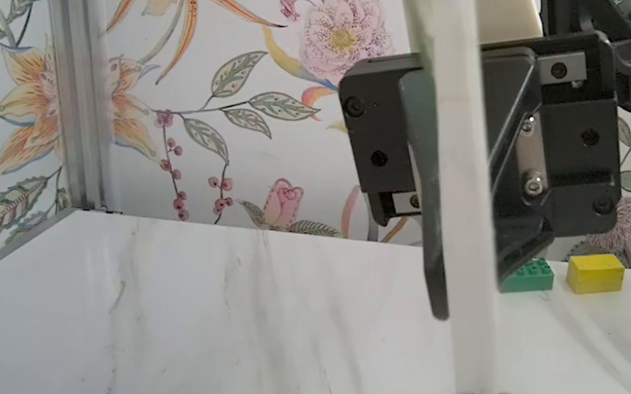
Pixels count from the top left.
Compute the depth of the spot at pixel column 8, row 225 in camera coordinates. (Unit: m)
0.793 meters or so.

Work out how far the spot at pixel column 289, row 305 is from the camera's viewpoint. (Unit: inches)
24.2 inches from the camera.

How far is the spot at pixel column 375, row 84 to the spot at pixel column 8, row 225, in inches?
The distance is about 27.9 inches.

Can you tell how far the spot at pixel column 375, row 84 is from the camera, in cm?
Around 18.1 centimeters.

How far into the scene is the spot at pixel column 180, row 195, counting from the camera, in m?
Its depth is about 0.860 meters.

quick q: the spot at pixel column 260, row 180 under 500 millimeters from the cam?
no

